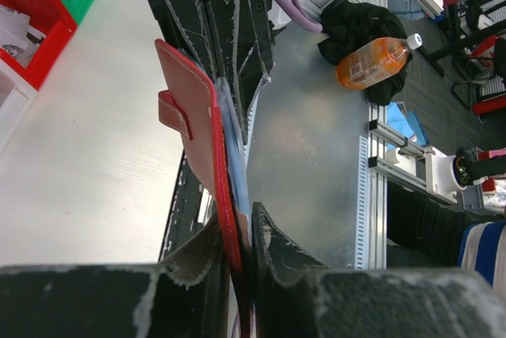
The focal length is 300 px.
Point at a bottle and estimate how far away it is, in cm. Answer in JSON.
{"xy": [372, 62], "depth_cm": 72.5}
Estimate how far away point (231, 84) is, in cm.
16.3
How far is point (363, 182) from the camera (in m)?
0.80
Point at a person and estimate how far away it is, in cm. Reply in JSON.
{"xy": [497, 246], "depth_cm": 85.2}
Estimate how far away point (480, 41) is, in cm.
313.0
